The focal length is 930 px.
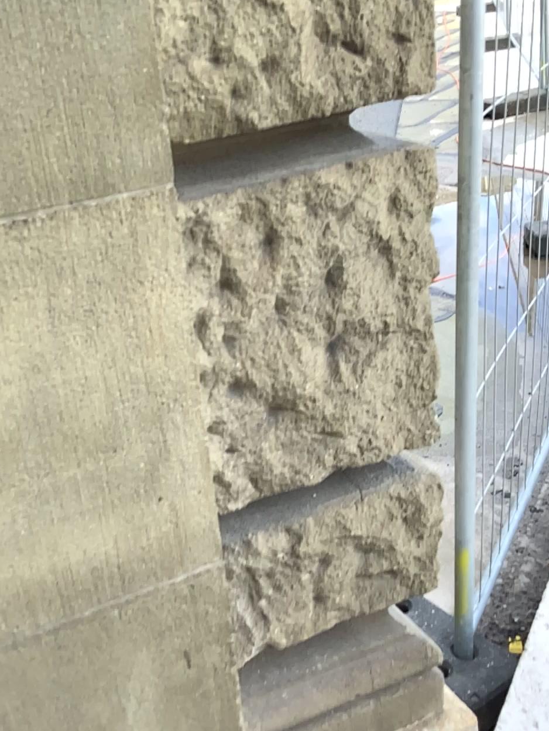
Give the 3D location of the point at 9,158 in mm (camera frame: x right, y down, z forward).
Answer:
(-265, -208, 916)

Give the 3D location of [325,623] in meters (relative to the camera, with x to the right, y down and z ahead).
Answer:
(0.08, 0.40, 1.45)

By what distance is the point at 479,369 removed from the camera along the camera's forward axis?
196 cm

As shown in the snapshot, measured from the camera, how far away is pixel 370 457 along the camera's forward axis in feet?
4.49

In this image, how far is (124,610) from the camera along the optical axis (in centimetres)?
118

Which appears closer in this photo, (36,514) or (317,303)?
(36,514)

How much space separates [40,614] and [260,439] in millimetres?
362

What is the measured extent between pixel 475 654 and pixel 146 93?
5.40ft

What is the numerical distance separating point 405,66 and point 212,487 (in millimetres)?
585

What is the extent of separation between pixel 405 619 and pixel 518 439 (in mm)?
1744

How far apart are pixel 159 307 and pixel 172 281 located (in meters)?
0.03

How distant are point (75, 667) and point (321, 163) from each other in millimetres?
713

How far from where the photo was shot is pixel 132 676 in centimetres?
122

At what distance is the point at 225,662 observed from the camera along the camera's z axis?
1292 millimetres

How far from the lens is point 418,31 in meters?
1.16

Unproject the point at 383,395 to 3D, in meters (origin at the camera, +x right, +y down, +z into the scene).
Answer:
(0.15, 0.04, 1.34)

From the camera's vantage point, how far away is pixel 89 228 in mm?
979

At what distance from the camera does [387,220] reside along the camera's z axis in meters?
1.24

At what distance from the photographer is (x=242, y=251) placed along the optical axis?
1.15 m
